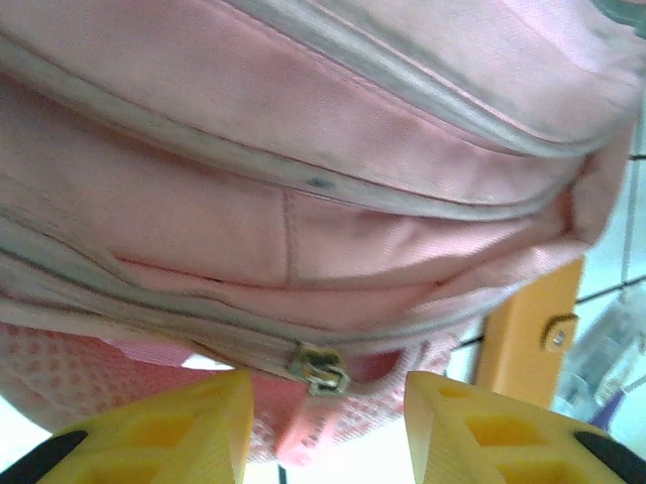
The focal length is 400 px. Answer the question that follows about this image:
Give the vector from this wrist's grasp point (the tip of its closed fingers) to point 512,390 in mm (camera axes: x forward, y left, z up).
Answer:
(136, -109, -51)

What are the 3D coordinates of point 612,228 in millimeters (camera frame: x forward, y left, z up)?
(292, -215, 12)

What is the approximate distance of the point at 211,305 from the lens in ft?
0.301

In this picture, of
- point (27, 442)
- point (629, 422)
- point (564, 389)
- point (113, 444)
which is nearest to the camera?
point (113, 444)

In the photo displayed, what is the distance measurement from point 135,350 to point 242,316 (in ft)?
0.086

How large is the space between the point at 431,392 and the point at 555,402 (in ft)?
0.851

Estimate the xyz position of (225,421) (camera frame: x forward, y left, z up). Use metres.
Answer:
(0.069, 0.017, -0.031)

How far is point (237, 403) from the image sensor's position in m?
0.078

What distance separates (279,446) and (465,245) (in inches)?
3.38

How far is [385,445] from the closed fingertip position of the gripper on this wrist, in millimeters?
134

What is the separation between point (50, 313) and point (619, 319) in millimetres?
368

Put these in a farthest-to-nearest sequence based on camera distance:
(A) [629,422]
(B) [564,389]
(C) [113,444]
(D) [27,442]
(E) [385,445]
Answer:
(A) [629,422]
(B) [564,389]
(E) [385,445]
(D) [27,442]
(C) [113,444]

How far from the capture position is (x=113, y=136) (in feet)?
0.292

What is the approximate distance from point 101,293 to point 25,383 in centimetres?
2.5

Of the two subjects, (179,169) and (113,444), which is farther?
(179,169)

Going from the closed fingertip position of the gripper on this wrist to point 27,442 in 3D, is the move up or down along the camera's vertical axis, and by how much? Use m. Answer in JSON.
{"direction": "down", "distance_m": 0.028}

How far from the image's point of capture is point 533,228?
0.152 m

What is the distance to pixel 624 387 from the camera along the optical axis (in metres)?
0.309

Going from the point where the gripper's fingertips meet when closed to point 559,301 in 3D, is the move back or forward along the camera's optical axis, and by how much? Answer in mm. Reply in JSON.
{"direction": "forward", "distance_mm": 146}

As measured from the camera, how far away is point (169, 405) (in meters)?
0.072

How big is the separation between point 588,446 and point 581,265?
22.3cm

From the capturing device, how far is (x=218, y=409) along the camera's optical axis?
70mm

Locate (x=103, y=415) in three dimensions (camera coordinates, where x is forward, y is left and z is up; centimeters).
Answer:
(6.8, 3.8, -3.0)

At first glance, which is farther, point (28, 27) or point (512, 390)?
point (512, 390)

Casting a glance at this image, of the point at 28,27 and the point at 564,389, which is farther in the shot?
the point at 564,389

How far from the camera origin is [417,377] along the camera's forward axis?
0.086 meters

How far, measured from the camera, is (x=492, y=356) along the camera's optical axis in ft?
0.729
